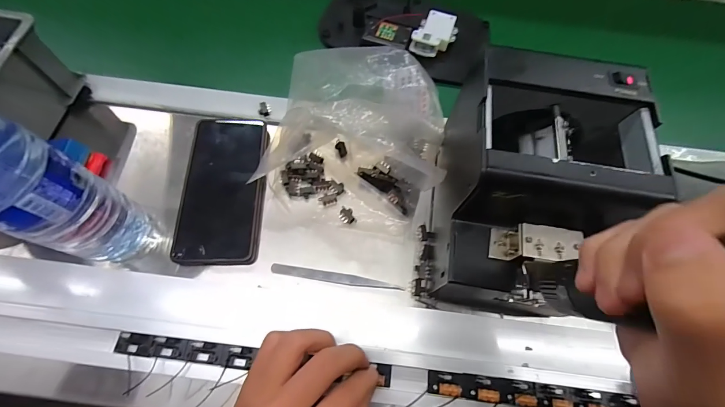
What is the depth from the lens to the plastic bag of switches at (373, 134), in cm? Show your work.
Edges: (252, 174), (445, 174)
Real size across the view ≈ 19.9 cm
Size in the image = 445 - 252 = 193 px
Focal length ≈ 330 px
Depth = focal length × real size / size in the image = 330 × 19.9 / 193 = 34.0 cm
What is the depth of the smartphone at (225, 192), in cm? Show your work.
Edges: (229, 120), (211, 265)
Real size across the view ≈ 15.4 cm
Size in the image = √((229 - 211)² + (265 - 120)²) = 146 px
Depth = focal length × real size / size in the image = 330 × 15.4 / 146 = 34.8 cm
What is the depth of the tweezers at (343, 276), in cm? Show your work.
Edges: (270, 268), (400, 287)
Real size across the view ≈ 12.8 cm
Size in the image = √((400 - 270)² + (287 - 268)²) = 131 px
Depth = focal length × real size / size in the image = 330 × 12.8 / 131 = 32.2 cm
